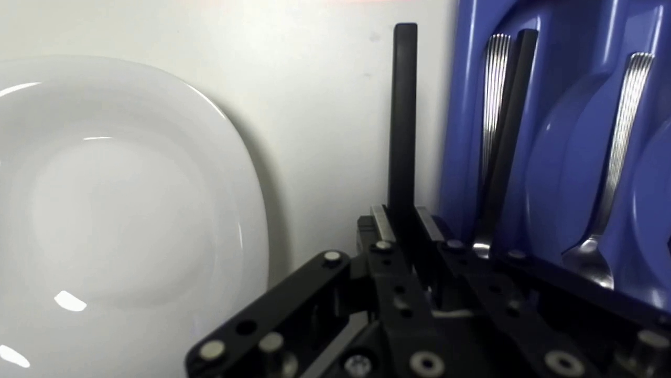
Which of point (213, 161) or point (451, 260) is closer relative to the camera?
point (451, 260)

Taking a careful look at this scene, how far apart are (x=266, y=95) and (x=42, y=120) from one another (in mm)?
139

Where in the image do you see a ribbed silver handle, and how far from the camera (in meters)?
[492,99], 0.216 meters

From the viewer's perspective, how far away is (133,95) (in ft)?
0.657

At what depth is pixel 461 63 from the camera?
17.9cm

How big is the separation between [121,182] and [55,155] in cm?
4.5

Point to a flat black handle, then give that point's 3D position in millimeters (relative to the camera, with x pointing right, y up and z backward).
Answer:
(403,115), at (34, 34, -166)

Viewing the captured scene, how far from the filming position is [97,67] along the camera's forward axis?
0.194 m

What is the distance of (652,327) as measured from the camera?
0.086 meters

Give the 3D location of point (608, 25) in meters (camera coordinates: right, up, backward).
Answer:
(0.136, 0.080, -0.175)

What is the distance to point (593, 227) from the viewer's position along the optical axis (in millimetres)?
233

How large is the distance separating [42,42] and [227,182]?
15.1 centimetres

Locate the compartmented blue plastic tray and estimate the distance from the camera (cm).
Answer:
(462,121), 18.4 cm

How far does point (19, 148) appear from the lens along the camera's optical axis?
0.761ft

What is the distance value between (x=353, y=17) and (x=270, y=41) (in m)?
0.052

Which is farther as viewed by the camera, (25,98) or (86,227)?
(86,227)

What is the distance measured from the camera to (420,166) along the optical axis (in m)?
0.234

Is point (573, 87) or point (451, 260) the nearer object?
point (451, 260)

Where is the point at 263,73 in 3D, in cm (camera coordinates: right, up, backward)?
(-4.2, 7.2, -22.5)

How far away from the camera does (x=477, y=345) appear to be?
0.082 meters
